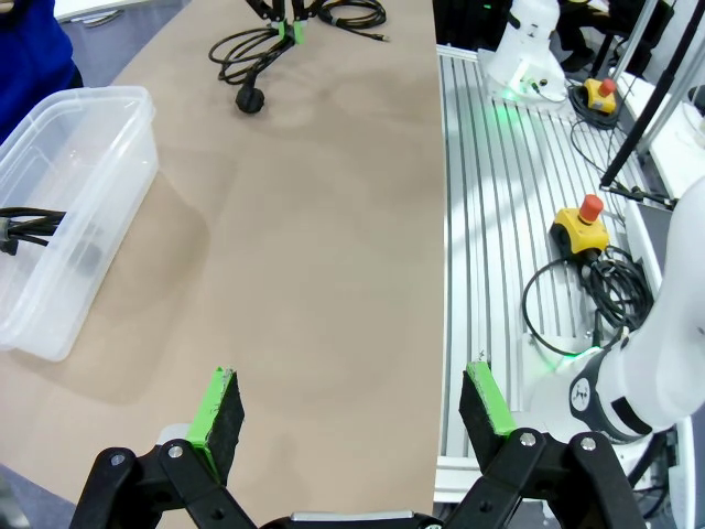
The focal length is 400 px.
lens-to-pixel (266, 203) distance ... 18.2 inches
estimated depth of pixel (394, 248) ... 17.3 inches
pixel (421, 184)/pixel (274, 297) farther from lens ... pixel (421, 184)
depth of pixel (268, 56) ... 20.5 inches
pixel (188, 266) depth from viewpoint ... 16.3 inches
pixel (622, 409) distance from lens ... 12.4 inches
